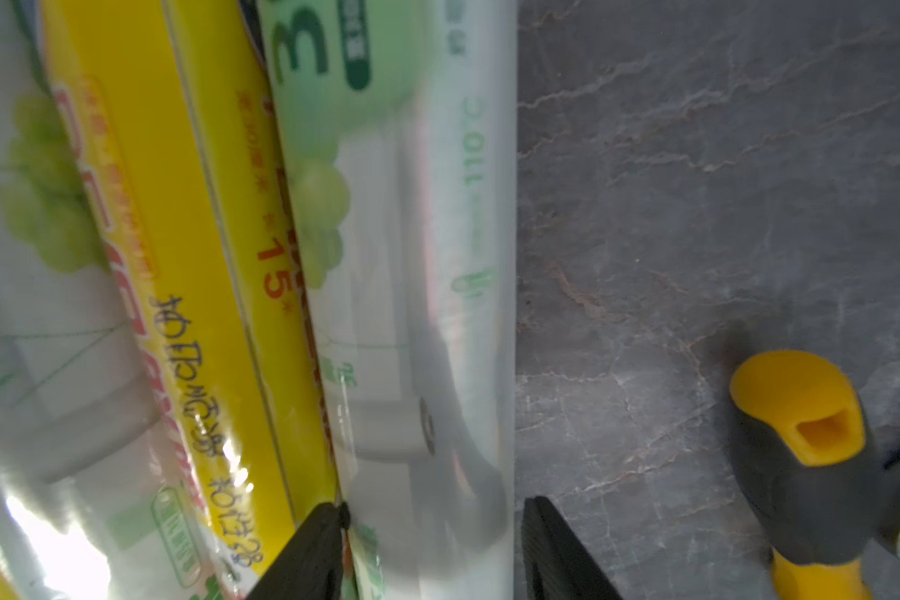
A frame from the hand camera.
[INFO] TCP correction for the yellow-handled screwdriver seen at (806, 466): right: 0.101 m, up: 0.011 m
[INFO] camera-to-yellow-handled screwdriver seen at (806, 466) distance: 0.099 m
